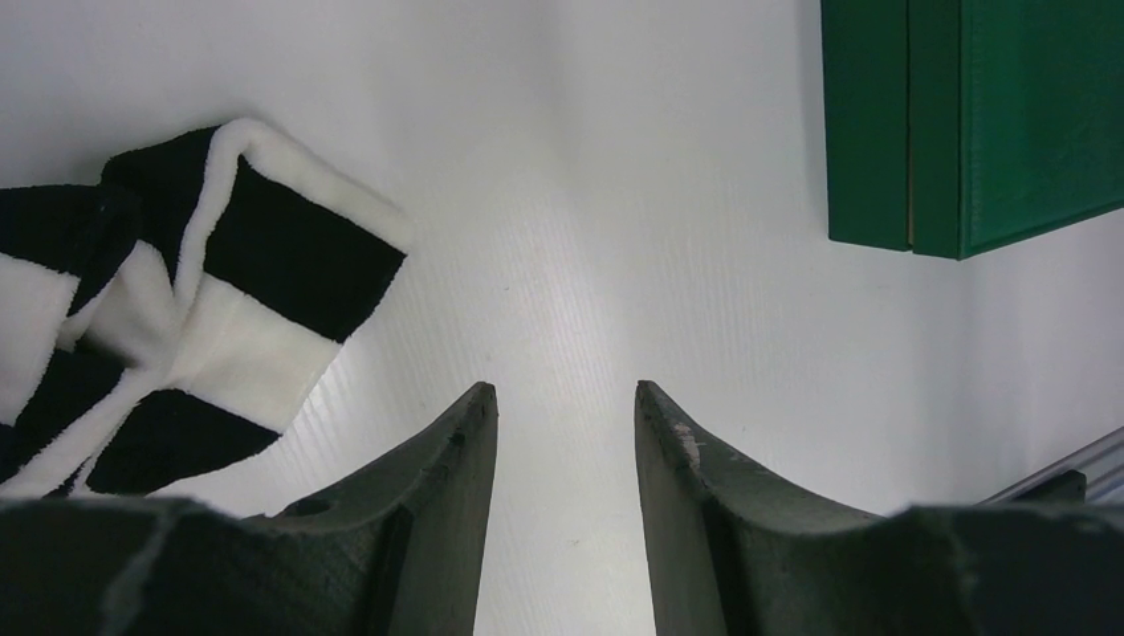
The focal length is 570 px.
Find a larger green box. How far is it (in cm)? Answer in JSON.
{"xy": [973, 85], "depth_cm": 27.4}
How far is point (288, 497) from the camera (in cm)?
29.4
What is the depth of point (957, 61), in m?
0.27
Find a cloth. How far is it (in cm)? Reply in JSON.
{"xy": [196, 272], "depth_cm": 24.2}
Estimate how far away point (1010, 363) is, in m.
0.47
